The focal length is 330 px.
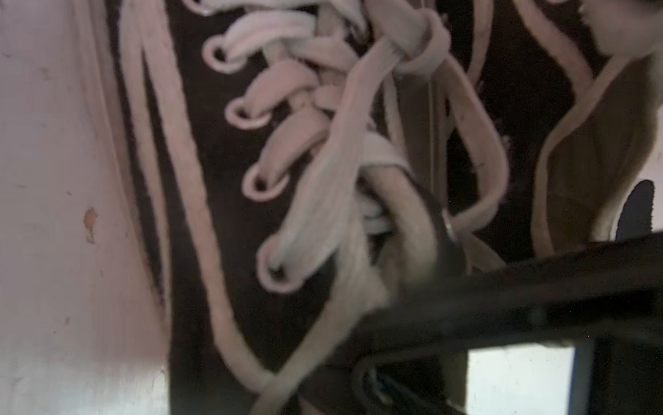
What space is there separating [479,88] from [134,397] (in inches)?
6.12

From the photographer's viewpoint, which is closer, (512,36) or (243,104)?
(243,104)

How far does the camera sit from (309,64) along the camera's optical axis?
82 millimetres

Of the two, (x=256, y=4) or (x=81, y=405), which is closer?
(x=256, y=4)

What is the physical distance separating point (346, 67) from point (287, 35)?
0.63 inches

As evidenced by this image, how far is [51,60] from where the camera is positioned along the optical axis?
92mm

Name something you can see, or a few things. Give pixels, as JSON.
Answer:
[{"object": "insole", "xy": [636, 210]}]

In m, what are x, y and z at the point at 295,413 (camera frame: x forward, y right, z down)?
(0.080, -0.009, 0.050)

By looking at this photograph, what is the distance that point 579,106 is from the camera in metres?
0.10

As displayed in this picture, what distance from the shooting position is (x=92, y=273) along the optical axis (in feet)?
0.33

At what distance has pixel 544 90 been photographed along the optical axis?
0.10 m

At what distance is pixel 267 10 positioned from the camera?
8.1 centimetres

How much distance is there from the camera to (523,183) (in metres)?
0.11

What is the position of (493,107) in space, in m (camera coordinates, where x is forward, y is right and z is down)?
(0.111, 0.052, -0.030)

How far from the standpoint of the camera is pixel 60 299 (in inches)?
3.79

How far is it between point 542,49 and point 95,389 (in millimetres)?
176

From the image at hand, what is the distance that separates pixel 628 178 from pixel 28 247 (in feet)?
0.70

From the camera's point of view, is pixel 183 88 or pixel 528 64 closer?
pixel 183 88
